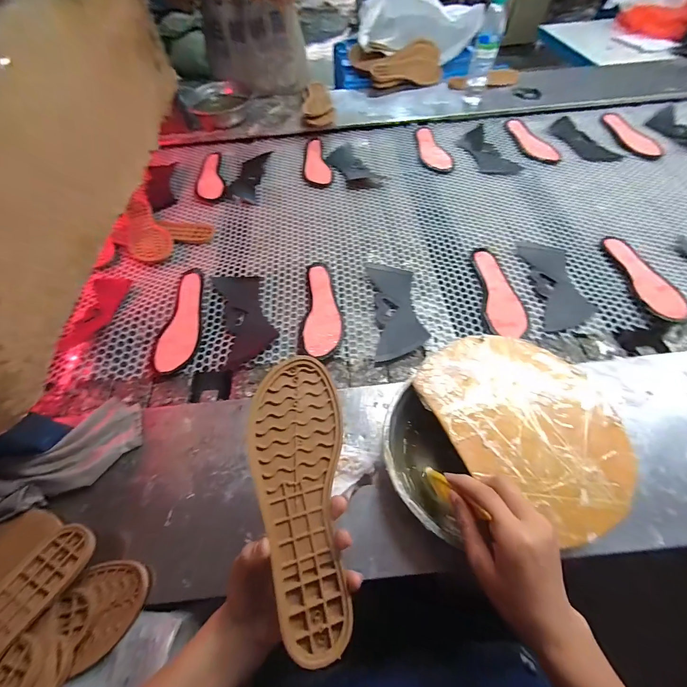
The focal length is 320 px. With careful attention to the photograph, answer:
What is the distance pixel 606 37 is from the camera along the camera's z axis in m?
1.219

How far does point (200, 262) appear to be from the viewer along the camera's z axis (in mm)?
681

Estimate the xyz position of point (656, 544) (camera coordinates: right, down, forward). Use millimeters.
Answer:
(350, 225, 357)

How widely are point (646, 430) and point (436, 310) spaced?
337 millimetres

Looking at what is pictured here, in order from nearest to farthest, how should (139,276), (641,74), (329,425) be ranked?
(329,425) < (139,276) < (641,74)

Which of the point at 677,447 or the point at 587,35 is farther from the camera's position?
the point at 587,35

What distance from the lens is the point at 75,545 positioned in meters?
0.354

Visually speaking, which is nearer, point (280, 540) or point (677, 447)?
point (280, 540)

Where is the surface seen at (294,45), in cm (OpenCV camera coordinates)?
(-14.9, -91.2, 97.8)

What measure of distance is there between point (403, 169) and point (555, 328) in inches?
21.61

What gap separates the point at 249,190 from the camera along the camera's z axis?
80.8 centimetres

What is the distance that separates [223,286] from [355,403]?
0.370 meters

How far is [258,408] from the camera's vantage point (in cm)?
29.9

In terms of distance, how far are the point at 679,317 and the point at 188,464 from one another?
795 mm

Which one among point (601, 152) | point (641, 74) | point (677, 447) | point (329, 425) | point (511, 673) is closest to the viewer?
point (329, 425)

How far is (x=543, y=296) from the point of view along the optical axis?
1.952ft

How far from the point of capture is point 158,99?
757mm

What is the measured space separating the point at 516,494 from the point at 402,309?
372 millimetres

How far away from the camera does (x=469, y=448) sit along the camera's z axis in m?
0.360

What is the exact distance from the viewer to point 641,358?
1.621 ft

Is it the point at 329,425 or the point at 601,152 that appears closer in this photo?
the point at 329,425

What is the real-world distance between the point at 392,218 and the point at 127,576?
755 millimetres

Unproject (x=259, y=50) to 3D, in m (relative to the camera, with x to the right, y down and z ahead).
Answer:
(-0.250, -0.871, 0.950)
